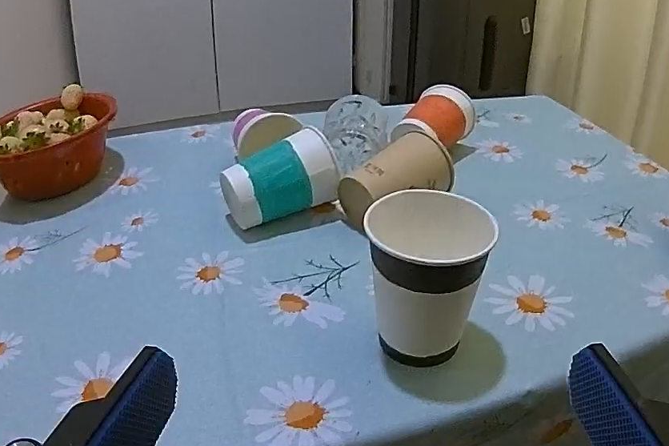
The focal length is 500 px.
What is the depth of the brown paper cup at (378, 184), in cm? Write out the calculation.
True size: about 10.5 cm
Endpoints: (340, 202), (448, 153)
Size in the image = sqrt((448 - 340)^2 + (202 - 153)^2) = 119 px
Distance = focal length * true size / size in the image = 500 * 10.5 / 119 = 44.1 cm
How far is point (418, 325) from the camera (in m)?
0.275
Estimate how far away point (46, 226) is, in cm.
41.3
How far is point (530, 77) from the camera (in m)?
1.429
